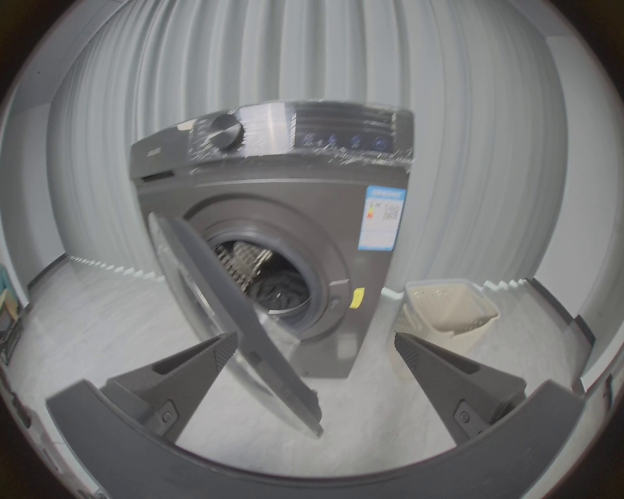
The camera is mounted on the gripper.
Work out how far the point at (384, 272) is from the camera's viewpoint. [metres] 0.321 m
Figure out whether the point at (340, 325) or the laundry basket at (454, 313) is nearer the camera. the point at (340, 325)
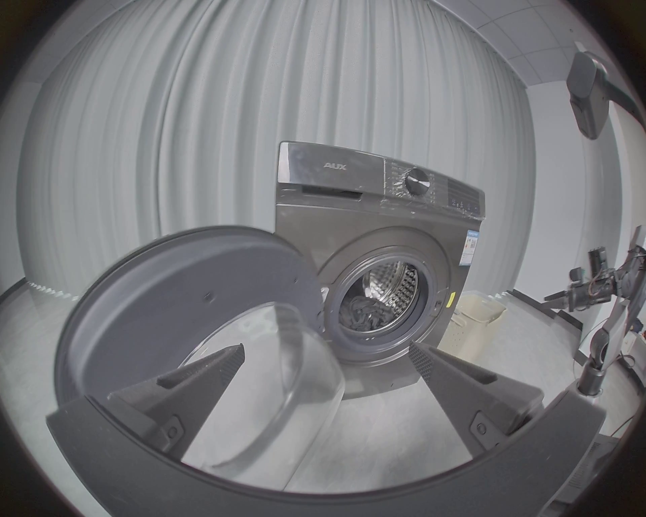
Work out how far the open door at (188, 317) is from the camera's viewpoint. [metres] 0.106 m
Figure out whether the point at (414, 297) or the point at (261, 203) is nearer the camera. the point at (414, 297)
